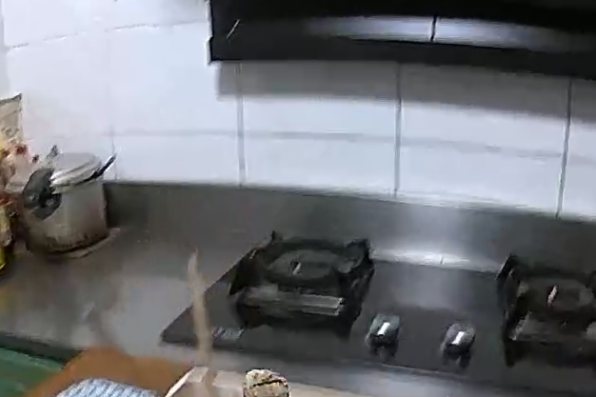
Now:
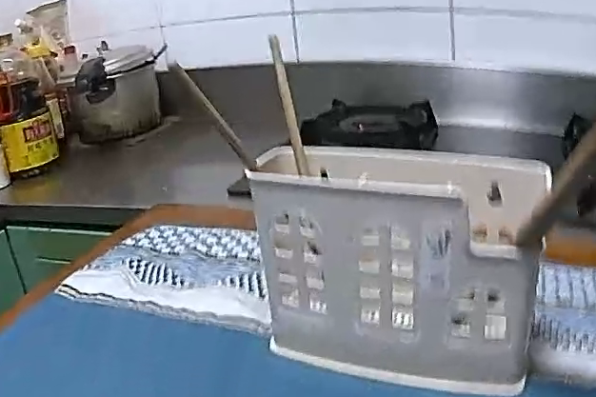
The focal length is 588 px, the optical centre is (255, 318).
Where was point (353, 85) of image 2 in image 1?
[295, 213]
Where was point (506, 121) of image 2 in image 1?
[443, 256]
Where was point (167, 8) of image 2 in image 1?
[119, 115]
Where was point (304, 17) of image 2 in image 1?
[252, 139]
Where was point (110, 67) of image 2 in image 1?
[58, 180]
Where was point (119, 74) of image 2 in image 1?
[66, 188]
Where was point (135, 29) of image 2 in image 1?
[87, 134]
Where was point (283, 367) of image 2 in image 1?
out of view
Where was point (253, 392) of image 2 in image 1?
out of view
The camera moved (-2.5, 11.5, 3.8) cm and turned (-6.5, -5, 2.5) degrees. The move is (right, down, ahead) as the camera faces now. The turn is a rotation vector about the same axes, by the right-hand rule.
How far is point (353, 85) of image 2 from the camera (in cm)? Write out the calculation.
Same point in image 1: (295, 213)
Lens distortion: too large to triangulate
Depth: about 111.2 cm
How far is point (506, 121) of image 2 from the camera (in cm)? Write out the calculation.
Same point in image 1: (443, 256)
Lens distortion: too large to triangulate
Depth: about 101.4 cm
